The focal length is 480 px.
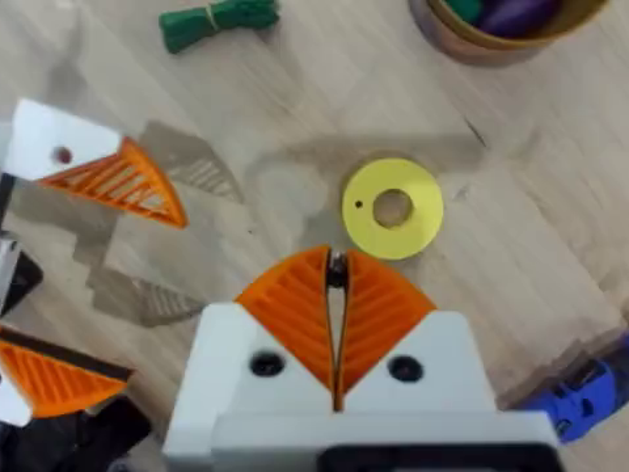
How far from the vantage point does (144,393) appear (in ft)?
1.521

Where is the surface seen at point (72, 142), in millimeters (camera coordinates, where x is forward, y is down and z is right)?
(245, -48, -123)

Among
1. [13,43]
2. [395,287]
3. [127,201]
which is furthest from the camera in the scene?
[13,43]

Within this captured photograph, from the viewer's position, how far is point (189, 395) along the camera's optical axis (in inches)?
5.02

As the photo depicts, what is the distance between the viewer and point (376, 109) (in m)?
0.414

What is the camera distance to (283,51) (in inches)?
15.81

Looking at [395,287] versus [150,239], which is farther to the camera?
[150,239]

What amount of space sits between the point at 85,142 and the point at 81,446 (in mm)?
280

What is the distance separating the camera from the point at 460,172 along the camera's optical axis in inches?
16.80

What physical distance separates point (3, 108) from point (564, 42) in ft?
1.573

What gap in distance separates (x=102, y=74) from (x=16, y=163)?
0.609 ft

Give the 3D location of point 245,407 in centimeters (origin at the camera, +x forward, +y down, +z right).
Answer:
(12.3, 4.4, -1.7)

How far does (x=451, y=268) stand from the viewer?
445mm

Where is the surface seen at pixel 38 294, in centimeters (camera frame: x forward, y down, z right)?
(44.1, 5.3, -25.1)

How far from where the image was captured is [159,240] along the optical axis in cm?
43.2

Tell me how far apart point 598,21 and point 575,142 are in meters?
0.102

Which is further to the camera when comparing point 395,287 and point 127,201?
point 127,201

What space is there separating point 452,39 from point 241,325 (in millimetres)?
336

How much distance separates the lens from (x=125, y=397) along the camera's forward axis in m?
0.460

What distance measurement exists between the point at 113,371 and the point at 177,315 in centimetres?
16.6

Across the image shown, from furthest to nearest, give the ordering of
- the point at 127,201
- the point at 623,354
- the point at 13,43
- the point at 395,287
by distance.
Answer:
the point at 623,354, the point at 13,43, the point at 127,201, the point at 395,287

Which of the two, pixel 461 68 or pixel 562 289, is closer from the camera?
pixel 461 68

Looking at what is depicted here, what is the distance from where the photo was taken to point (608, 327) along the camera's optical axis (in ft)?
1.515
